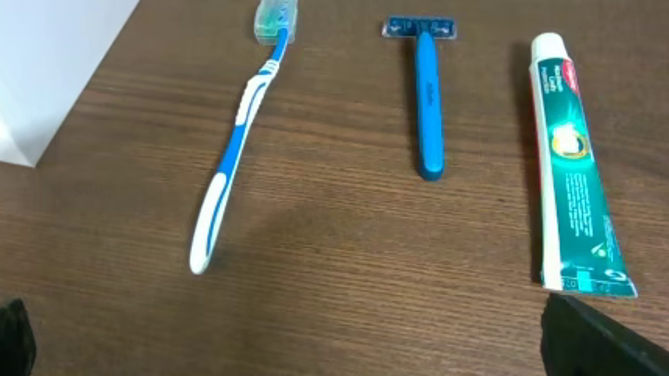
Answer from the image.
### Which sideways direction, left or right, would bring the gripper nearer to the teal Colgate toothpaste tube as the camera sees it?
Right

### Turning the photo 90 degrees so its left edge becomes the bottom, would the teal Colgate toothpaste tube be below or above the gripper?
Above

